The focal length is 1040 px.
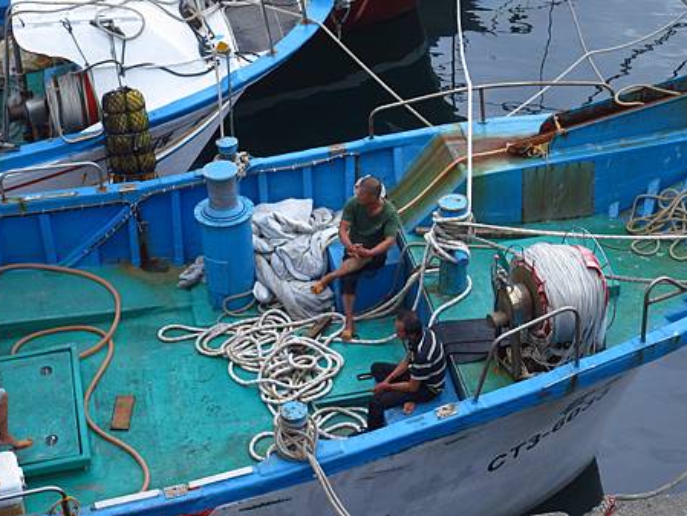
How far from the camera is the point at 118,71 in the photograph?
1027 cm

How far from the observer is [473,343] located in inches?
278

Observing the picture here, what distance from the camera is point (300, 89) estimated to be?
14.6m

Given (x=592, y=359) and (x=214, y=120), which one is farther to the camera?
(x=214, y=120)

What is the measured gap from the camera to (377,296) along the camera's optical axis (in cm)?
791

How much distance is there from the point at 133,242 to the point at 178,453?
224 centimetres

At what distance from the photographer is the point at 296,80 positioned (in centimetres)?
1463

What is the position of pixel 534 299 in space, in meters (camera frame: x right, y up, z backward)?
(1.21, -0.26, -6.54)

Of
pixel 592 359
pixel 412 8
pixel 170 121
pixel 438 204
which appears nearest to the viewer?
pixel 592 359

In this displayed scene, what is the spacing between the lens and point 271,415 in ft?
23.1

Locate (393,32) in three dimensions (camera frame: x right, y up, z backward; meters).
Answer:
(0.77, 3.41, -15.72)

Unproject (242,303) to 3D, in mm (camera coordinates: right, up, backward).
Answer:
(-772, -351, -7970)

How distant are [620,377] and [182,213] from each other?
12.0ft

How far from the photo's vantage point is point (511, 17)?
56.3ft

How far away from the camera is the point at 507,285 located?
266 inches

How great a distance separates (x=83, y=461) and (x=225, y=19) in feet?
23.1

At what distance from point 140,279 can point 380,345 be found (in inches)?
82.3

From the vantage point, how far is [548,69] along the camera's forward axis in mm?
15508

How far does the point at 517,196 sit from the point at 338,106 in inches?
258

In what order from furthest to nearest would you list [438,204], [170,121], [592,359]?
[170,121]
[438,204]
[592,359]

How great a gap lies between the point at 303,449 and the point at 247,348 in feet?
5.35

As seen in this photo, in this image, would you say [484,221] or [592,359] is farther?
[484,221]

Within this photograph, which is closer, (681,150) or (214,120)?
(681,150)
